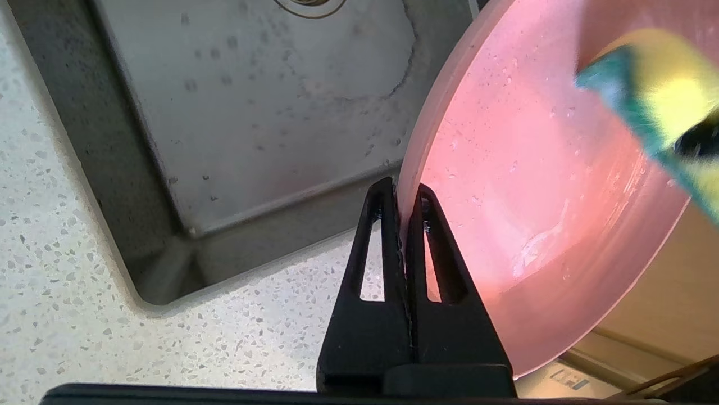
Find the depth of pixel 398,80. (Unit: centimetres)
It's 52.9 cm away.
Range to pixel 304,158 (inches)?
Pixel 304,158 sits about 18.4 in away.
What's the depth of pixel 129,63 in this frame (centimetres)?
Maybe 39.6 cm.
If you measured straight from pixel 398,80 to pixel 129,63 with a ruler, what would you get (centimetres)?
roughly 33.6 cm
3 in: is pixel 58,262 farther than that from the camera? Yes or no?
Yes.
